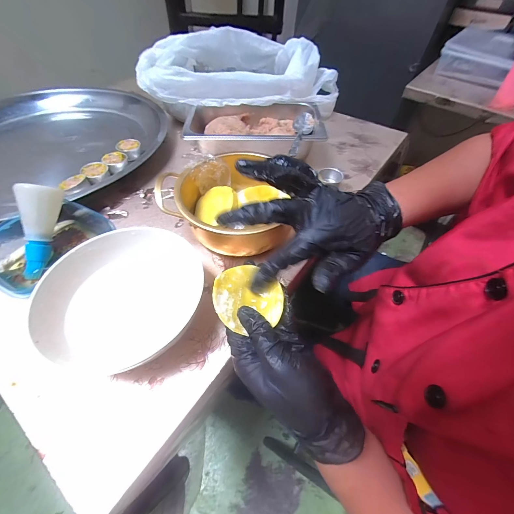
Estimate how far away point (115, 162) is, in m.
0.452
